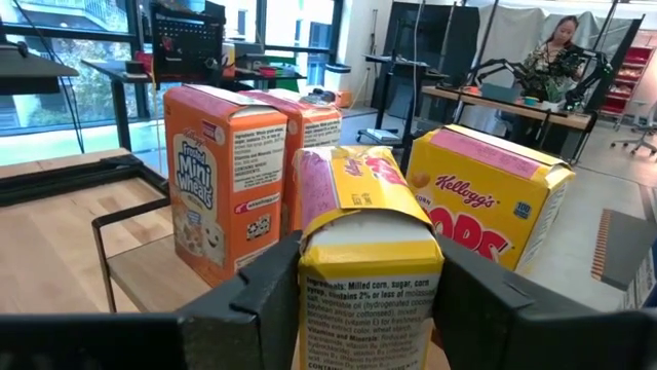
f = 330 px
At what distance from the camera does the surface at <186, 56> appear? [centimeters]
Roughly 213.3 centimeters

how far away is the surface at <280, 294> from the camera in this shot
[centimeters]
Roughly 7.4 centimeters

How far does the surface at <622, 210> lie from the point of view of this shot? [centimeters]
Roughly 314.8 centimeters

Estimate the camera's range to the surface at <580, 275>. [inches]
Roughly 82.0 inches

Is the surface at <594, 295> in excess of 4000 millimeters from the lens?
No

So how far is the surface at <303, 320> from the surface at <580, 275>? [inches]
Roughly 102.0 inches

